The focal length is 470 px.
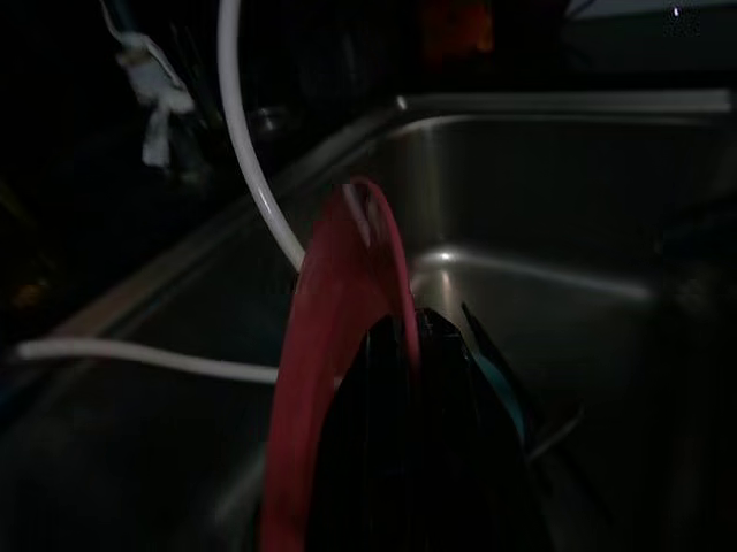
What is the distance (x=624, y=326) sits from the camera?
1.633ft

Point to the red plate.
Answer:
(334, 380)

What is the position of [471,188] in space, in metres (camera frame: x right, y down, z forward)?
(0.115, -0.101, 0.549)

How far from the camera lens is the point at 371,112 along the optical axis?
21.17 inches

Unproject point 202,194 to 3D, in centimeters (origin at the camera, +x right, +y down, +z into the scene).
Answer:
(-15.2, -7.0, 41.4)

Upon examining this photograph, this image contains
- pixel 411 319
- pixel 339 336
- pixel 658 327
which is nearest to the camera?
pixel 411 319

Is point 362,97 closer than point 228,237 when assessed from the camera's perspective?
No

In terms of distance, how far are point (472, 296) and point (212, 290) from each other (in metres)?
0.320

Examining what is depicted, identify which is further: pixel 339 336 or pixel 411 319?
pixel 339 336

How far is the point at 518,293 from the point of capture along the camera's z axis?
560mm

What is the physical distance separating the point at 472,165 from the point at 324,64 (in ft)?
0.690

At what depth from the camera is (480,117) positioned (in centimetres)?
51.0

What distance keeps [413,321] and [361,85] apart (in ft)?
1.700

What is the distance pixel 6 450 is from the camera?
257 mm

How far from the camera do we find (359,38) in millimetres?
519

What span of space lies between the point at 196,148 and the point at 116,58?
3.69 inches

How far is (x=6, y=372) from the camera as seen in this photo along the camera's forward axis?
0.275 metres

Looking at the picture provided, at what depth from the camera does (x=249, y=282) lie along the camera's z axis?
396 millimetres
